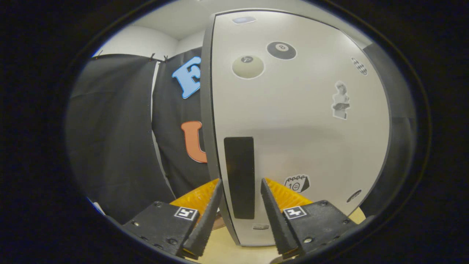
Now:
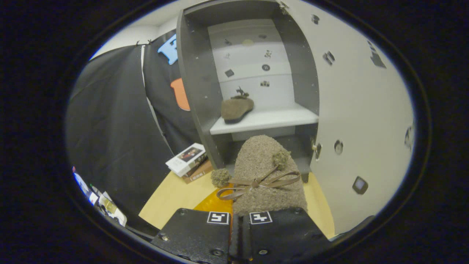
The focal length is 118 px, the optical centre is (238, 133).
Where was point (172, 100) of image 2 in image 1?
[180, 144]
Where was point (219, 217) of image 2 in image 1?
on the gripper
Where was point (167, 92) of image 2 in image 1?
[176, 134]
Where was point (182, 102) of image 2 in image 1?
[192, 149]
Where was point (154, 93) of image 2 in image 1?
[160, 130]
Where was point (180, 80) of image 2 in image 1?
[197, 123]
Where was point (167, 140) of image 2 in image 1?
[170, 183]
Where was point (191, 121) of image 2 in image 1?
[201, 173]
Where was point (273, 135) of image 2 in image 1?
hidden
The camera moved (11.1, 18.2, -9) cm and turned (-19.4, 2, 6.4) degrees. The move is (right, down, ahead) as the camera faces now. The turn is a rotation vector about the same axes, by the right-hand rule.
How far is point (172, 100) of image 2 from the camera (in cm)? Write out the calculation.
Same point in image 1: (180, 144)
Lens distortion: too large to triangulate
Depth by eye ≈ 80.4 cm
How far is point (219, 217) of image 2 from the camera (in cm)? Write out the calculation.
Same point in image 1: it moves with the camera, so can't triangulate
Depth by eye ≈ 5.8 cm
